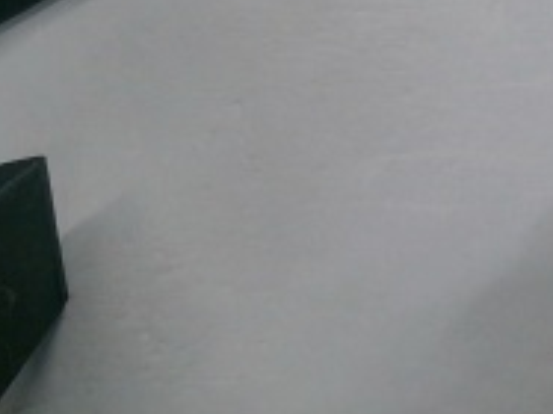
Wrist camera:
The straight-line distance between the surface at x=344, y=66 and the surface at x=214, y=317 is 50 mm.
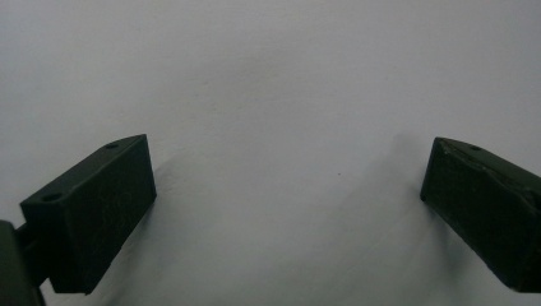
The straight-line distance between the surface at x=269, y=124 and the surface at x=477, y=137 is 83 mm.
